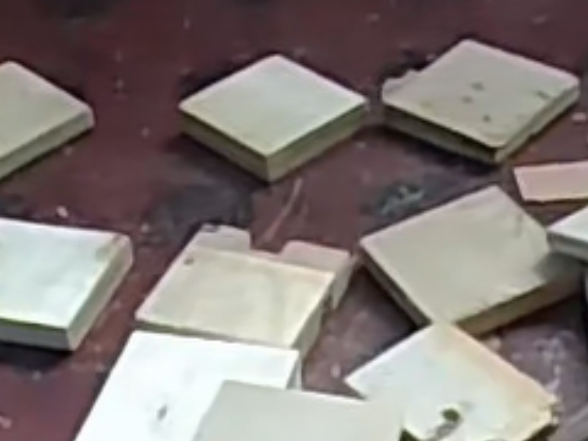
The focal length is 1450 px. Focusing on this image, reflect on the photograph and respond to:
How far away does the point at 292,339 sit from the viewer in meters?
0.736

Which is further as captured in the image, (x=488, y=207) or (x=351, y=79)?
(x=351, y=79)

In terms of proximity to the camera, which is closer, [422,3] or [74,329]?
[74,329]

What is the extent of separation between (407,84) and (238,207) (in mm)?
137

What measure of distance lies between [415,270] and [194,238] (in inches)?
4.97

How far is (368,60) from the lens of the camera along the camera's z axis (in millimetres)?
955

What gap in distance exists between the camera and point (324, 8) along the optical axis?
1.016m

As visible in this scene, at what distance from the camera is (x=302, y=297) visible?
75.4 centimetres

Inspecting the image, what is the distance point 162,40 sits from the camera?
39.50 inches

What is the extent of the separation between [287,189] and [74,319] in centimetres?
16.4

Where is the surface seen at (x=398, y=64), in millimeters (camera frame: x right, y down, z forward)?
(67, -100, 945)

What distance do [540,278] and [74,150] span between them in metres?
0.319

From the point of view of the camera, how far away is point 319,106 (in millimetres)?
895

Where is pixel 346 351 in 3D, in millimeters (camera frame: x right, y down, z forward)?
(27, 67, 742)

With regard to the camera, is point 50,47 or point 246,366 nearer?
point 246,366

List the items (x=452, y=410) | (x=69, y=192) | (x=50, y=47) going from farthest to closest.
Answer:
(x=50, y=47)
(x=69, y=192)
(x=452, y=410)

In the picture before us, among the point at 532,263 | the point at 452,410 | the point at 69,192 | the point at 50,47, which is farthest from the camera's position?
the point at 50,47

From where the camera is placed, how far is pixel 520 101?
2.887 feet

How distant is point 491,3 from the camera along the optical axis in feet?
3.276

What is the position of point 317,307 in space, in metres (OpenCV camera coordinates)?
(0.012, 0.045, 0.754)

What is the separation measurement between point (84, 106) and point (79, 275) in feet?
0.612

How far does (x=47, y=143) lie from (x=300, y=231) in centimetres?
18.4

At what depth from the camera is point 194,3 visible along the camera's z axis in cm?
104.2
